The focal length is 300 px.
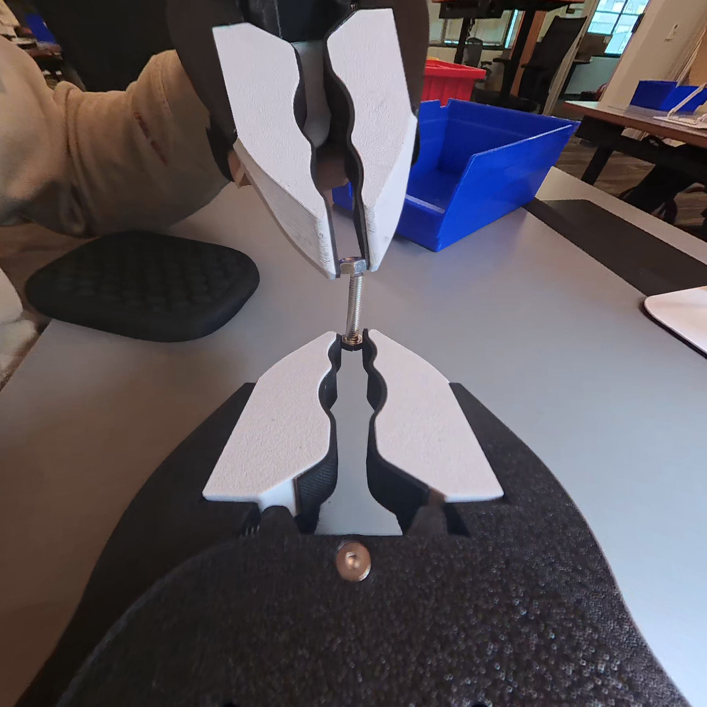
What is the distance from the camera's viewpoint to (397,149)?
0.10 m

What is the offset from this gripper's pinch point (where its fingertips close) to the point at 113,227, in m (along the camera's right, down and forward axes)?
(-0.242, -0.119, 0.155)

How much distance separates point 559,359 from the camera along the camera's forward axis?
0.24 metres

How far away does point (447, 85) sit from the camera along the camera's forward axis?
628 mm

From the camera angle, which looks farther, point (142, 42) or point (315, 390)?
point (142, 42)

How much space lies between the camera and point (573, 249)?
1.220 feet

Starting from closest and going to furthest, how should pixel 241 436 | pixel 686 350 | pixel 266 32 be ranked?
pixel 241 436
pixel 266 32
pixel 686 350

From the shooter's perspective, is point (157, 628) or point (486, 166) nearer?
point (157, 628)

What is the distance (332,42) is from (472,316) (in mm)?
218

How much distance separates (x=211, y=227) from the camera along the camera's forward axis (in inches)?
14.26

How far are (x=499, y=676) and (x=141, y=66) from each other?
133.7cm

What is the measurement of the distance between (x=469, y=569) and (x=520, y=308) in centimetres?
28.6

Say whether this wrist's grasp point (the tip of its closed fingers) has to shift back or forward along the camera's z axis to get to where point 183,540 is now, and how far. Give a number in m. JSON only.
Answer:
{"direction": "back", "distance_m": 0.088}

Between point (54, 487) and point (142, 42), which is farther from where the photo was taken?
point (142, 42)

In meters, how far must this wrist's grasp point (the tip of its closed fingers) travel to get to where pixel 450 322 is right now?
0.15

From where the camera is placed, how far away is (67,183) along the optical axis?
0.26m

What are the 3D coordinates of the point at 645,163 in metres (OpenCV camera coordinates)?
(3.395, -2.213, 3.451)

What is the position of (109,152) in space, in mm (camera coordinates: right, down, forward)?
(-198, -164, 242)

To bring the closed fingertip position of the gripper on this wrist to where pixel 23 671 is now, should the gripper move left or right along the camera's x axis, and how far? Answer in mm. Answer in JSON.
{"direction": "left", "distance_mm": 126}

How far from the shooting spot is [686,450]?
0.626ft

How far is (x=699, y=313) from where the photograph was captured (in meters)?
0.29

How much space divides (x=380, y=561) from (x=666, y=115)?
7.922 feet

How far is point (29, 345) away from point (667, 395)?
496 millimetres

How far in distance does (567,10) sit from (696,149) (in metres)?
2.00

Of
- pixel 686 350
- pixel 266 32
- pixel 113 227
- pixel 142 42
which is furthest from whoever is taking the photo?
pixel 142 42

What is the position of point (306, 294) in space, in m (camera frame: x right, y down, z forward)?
(-0.045, -0.057, 0.284)

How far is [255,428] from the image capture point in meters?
0.08
